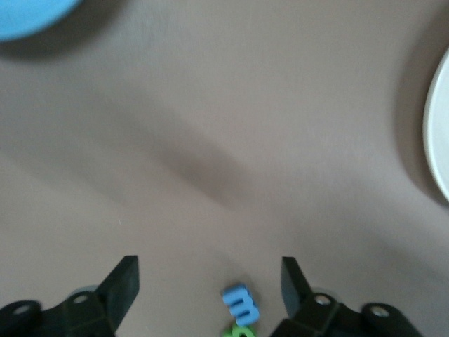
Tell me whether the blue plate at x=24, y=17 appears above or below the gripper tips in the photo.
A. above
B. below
A.
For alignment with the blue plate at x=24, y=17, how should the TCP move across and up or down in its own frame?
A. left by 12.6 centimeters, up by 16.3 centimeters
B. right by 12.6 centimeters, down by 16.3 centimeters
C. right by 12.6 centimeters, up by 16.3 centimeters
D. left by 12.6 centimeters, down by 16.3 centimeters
A.
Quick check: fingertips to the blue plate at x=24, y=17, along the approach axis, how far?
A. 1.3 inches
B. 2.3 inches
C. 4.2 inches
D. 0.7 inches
A.
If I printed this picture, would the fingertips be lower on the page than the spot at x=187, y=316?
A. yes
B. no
B.
